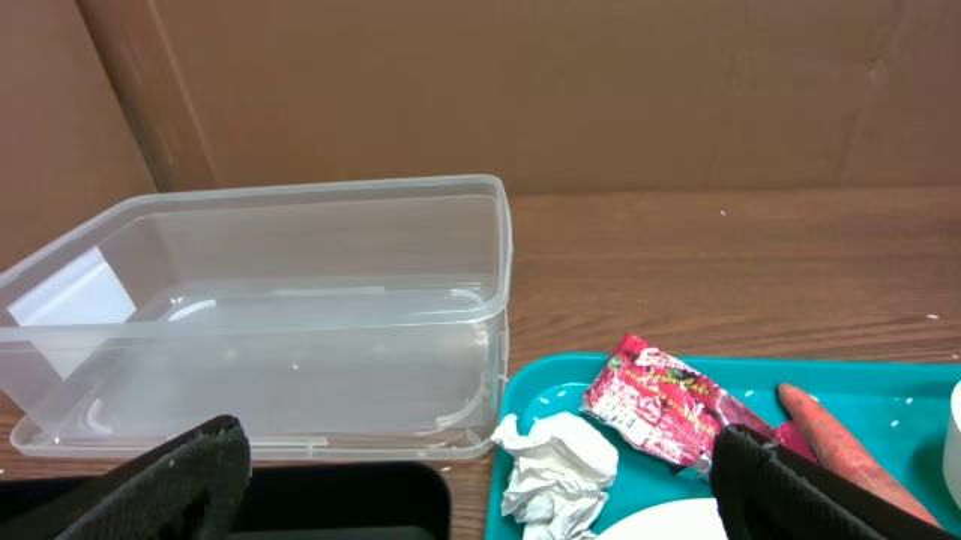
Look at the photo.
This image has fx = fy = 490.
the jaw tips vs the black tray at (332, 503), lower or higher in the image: higher
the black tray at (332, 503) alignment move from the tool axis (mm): left 75, then down 141
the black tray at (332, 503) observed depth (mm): 246
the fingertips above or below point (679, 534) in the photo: above
